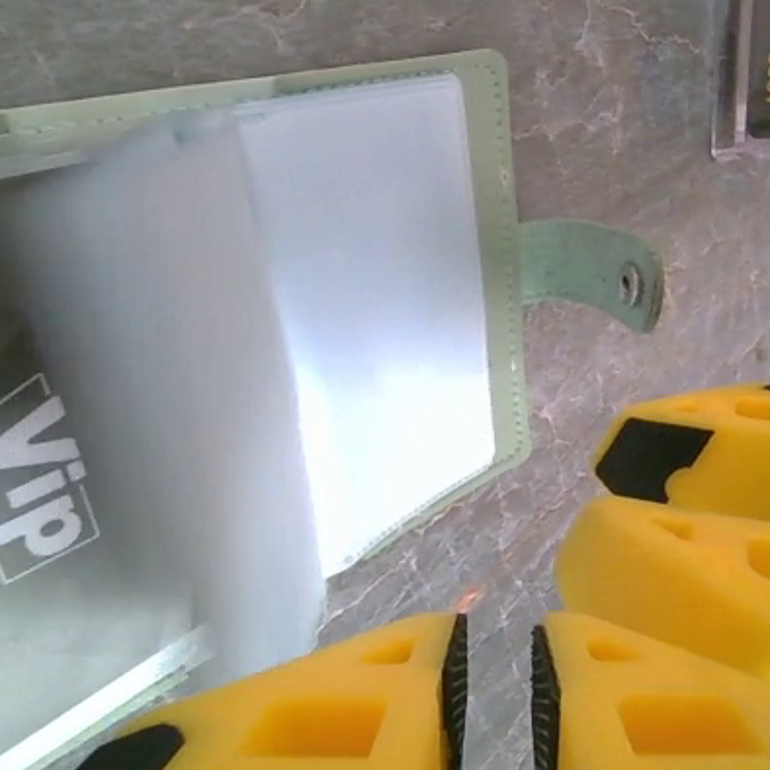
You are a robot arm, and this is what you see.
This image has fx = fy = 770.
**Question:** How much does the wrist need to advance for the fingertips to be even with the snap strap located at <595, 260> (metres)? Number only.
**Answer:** 0.108

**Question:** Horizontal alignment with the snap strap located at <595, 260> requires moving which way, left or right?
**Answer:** right

